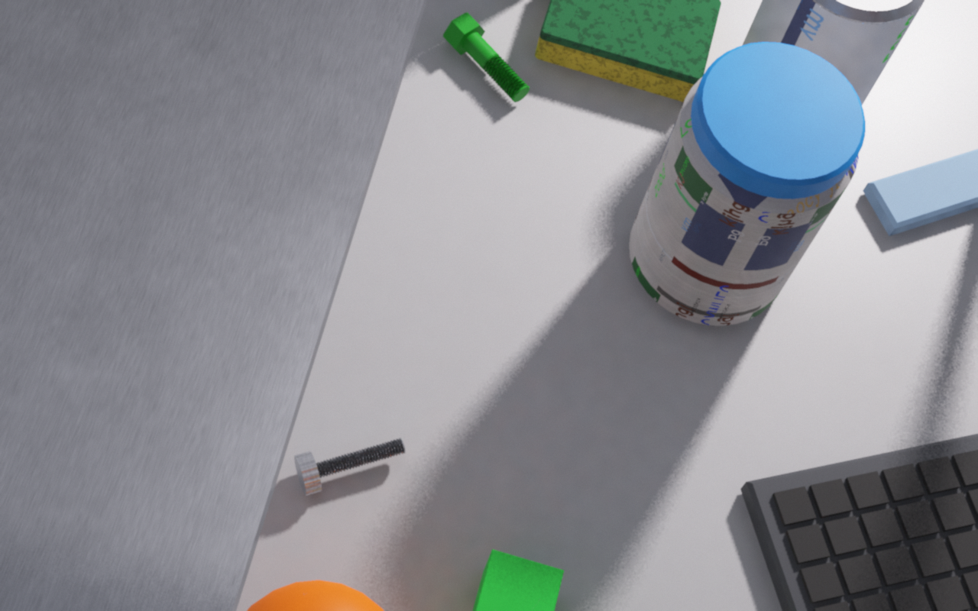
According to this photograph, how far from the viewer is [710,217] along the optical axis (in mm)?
672

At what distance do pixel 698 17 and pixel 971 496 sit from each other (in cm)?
29.6

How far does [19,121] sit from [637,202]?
2.957 feet

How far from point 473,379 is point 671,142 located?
0.15 meters

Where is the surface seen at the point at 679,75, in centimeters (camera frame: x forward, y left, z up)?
(80.0, -10.3, 12.4)

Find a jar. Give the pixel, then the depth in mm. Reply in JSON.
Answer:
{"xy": [746, 182], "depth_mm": 645}

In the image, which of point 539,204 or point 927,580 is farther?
point 539,204

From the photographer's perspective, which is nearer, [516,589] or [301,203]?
[516,589]

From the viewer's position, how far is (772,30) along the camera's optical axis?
2.519 feet

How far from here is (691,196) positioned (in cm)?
67.4

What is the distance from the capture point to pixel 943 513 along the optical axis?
0.71m

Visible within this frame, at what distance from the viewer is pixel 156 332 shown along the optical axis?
1402 mm

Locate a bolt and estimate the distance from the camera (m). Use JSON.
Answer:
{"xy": [484, 55], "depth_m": 0.801}

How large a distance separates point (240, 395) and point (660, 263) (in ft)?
2.41

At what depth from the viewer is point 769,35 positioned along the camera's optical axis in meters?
0.77

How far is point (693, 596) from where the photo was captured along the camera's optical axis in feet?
2.27

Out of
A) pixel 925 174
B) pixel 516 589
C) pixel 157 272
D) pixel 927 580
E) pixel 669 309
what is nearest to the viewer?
pixel 516 589

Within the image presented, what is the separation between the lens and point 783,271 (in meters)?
0.71

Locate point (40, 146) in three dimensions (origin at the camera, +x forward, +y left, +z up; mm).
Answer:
(1480, 446, 159)
